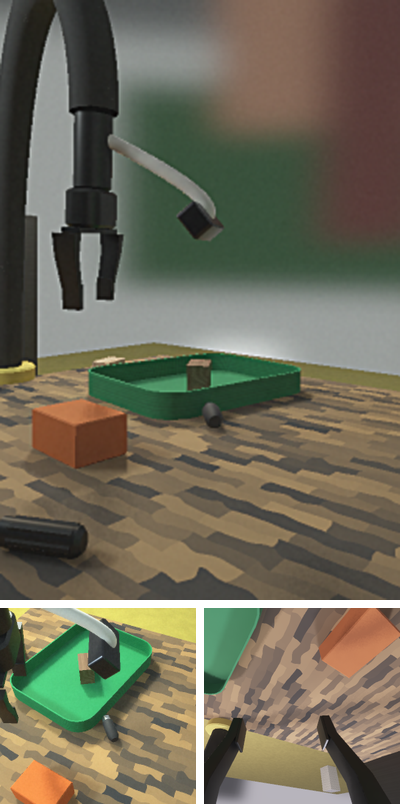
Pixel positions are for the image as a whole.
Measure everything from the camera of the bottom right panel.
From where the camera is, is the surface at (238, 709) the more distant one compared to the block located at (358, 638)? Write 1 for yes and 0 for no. 1
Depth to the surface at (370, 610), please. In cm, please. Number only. 15.3
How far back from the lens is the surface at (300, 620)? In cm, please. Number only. 18.7
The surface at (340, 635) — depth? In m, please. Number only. 0.176
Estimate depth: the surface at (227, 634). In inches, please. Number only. 7.4
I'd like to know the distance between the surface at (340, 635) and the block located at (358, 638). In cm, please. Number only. 2.0
